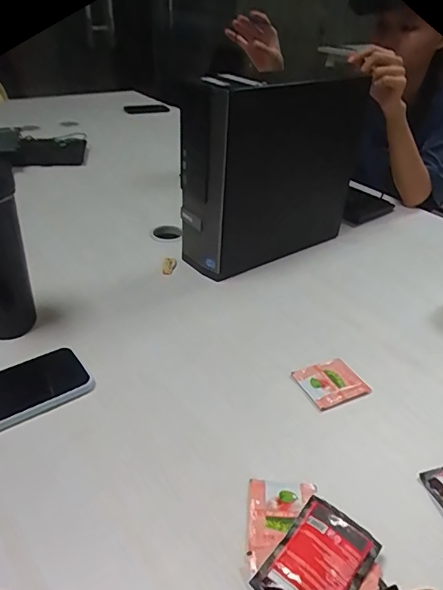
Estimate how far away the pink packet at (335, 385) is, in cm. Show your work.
Edges: (291, 374), (371, 391)
Real size ~ 10.1 cm
Size in the image = sqrt((371 - 291)**2 + (391 - 374)**2) = 82 px
Focal length ~ 450 px
Distance = focal length * real size / size in the image = 450 * 10.1 / 82 = 55.4 cm
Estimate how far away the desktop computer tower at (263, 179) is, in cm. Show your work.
Edges: (216, 78), (217, 281)
Real size ~ 32.2 cm
Size in the image = sqrt((217 - 216)**2 + (281 - 78)**2) = 203 px
Distance = focal length * real size / size in the image = 450 * 32.2 / 203 = 71.4 cm
